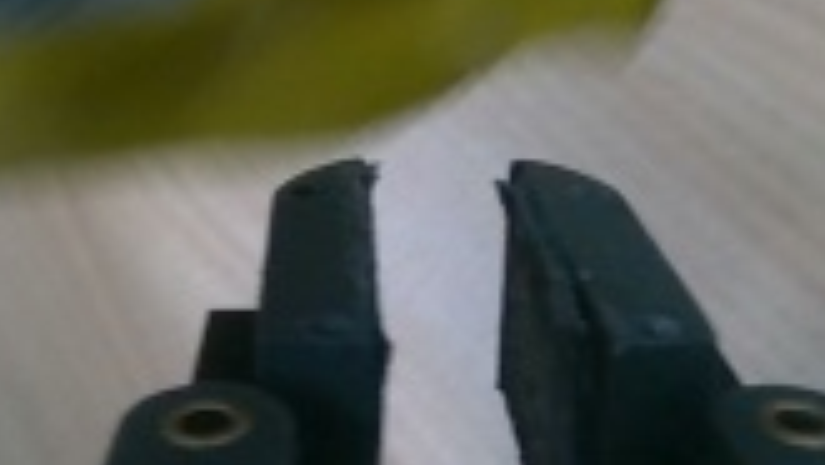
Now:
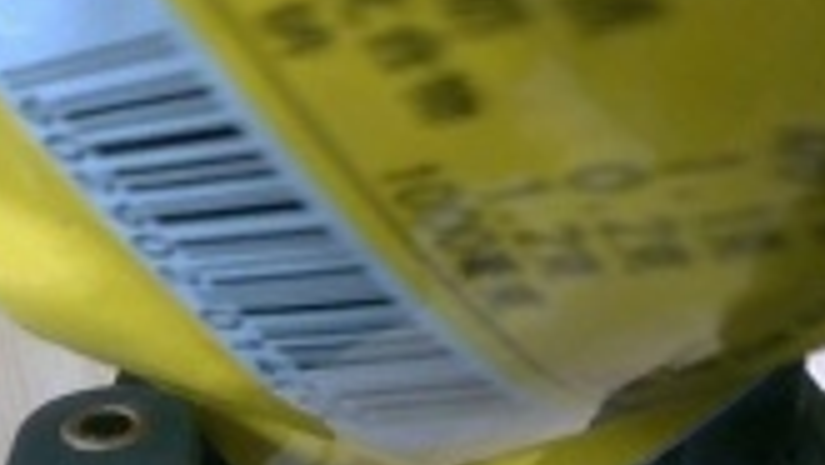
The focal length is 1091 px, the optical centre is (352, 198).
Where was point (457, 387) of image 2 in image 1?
moved
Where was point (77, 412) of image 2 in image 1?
on the gripper
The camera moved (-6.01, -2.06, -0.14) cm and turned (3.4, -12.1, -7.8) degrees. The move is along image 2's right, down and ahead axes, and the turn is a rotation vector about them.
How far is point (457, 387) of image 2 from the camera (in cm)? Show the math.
Same point in image 1: it moved, so can't triangulate
Depth ~ 6.1 cm
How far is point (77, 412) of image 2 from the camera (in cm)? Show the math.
Same point in image 1: it moves with the camera, so can't triangulate
Depth ~ 7.5 cm
